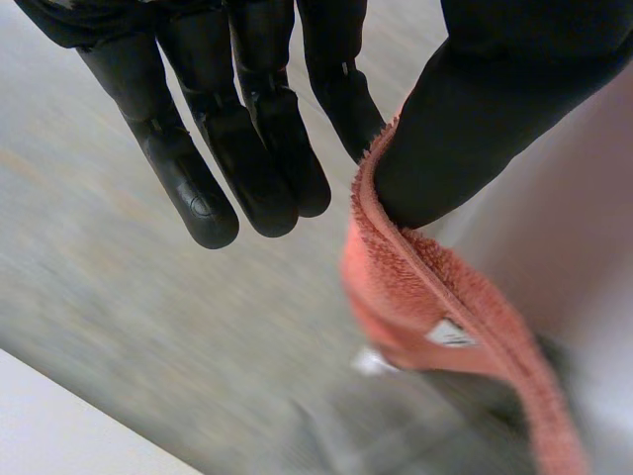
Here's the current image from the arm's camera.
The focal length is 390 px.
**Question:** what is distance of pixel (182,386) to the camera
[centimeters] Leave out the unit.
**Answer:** 58.2

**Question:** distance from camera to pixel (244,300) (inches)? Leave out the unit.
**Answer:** 23.5

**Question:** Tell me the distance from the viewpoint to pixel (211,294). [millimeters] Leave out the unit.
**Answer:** 590

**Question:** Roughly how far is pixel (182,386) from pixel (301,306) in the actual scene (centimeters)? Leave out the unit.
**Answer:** 21.5

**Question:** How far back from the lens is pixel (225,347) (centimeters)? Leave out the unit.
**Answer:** 59.2

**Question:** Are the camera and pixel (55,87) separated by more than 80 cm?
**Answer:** no

